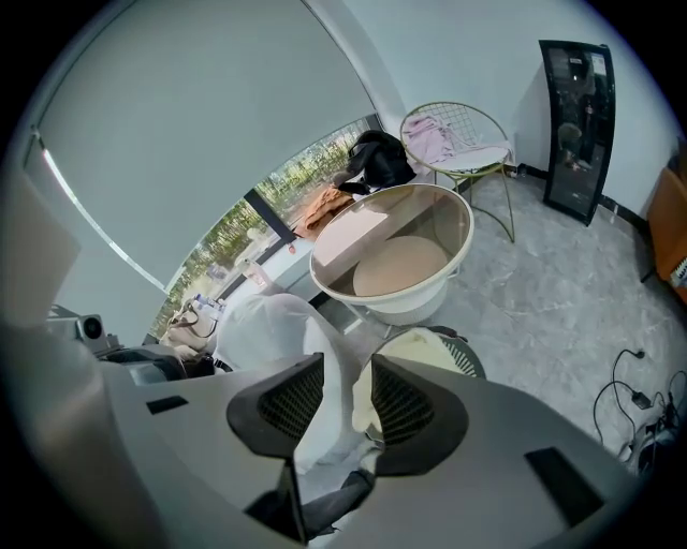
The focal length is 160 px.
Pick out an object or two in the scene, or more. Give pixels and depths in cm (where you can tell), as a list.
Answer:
- cloth (424, 347)
- basket (477, 362): 33.7 cm

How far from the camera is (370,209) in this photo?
31.89 inches

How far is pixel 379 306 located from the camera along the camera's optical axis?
646 mm

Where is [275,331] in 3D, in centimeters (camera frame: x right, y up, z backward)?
(-31.2, -24.1, -64.7)

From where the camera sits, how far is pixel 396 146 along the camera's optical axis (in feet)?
2.311

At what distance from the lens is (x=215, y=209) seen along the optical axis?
689 millimetres

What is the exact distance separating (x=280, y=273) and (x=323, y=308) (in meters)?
0.374

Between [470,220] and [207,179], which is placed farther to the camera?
[207,179]

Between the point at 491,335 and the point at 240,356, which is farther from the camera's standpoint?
the point at 240,356

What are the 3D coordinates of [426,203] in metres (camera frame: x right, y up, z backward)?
(0.351, 0.325, -0.644)

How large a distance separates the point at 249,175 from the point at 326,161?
0.581 metres

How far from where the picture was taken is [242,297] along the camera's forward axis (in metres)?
0.937

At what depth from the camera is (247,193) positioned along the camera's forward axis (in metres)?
0.759

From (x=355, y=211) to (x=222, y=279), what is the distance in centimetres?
121.0

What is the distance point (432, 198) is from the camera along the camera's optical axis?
607 mm

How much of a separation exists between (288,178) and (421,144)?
84.2cm

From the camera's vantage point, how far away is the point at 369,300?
0.405 meters

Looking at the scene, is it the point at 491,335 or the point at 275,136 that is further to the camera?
the point at 275,136
